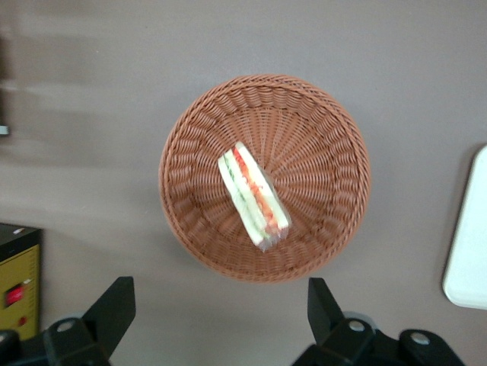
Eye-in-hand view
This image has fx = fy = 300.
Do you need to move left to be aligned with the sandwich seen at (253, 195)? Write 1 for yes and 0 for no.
0
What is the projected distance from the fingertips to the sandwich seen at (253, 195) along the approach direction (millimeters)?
215
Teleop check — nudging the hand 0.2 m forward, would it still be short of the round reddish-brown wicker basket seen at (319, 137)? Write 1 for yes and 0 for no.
1
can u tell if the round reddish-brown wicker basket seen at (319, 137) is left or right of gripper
right
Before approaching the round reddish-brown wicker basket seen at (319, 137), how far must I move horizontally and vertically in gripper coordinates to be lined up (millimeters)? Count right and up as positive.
126, 78
